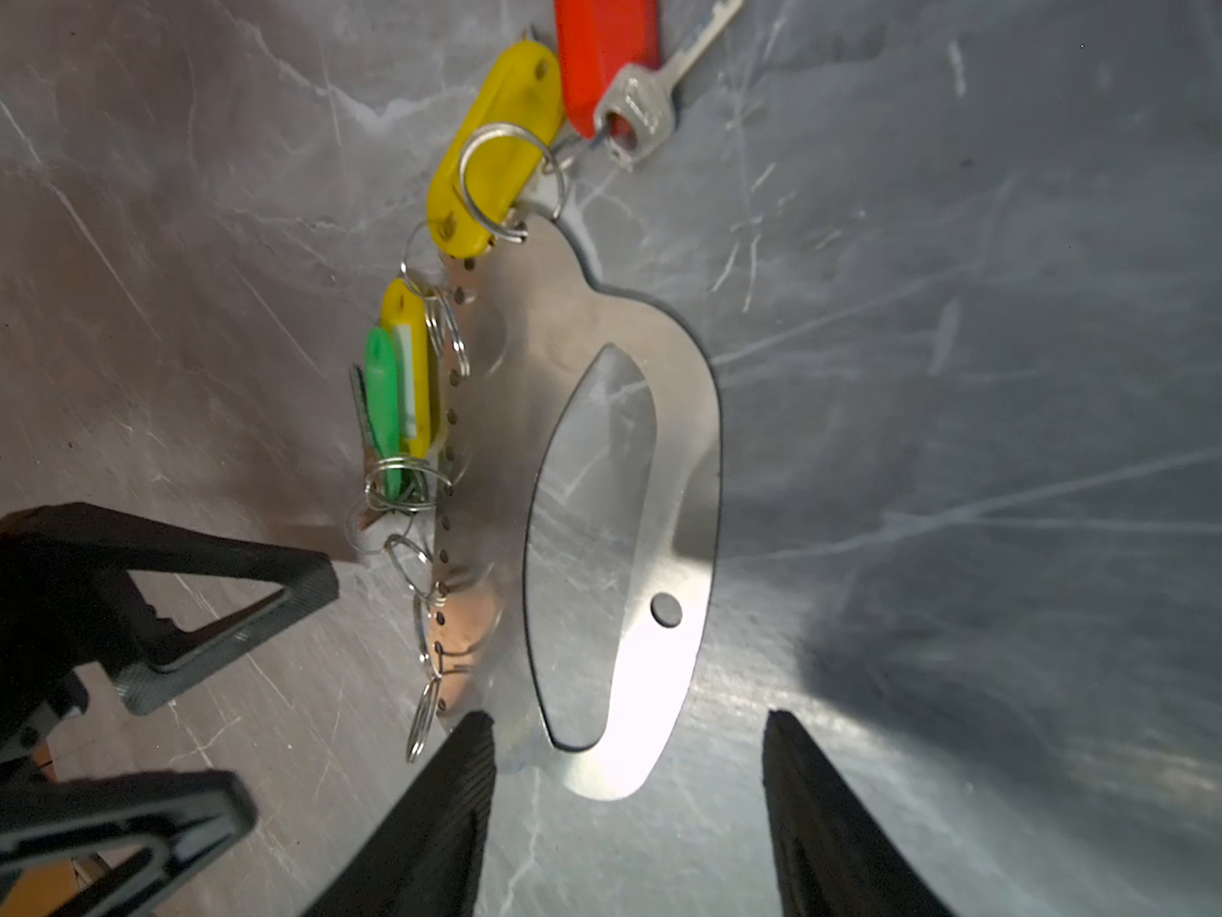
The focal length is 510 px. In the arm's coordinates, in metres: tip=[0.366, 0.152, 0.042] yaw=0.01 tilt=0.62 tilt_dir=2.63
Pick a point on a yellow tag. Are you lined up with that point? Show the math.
Yellow tag: pixel (402, 310)
Spot straight below the gripper: (685, 657)
Offset right in the image ≈ -0.083 m
Offset up in the image ≈ 0.075 m
Image right, in the arm's axes = (cos(yaw), sin(yaw)) = (cos(0.01), sin(0.01)) = (1.000, 0.010)
Image up, in the arm's axes = (-sin(yaw), cos(yaw)) = (-0.010, 1.000)
Move = offset right * image right + offset up * image up = -0.083 * (1.000, 0.010) + 0.075 * (-0.010, 1.000) = (-0.084, 0.074) m
New position = tip + move = (0.366, 0.152) + (-0.084, 0.074) = (0.282, 0.226) m
Distance to move = sqrt((-0.084)^2 + 0.074^2) = 0.112 m
Lined up (within 0.02 m)? 0.112 >= 0.02, so no
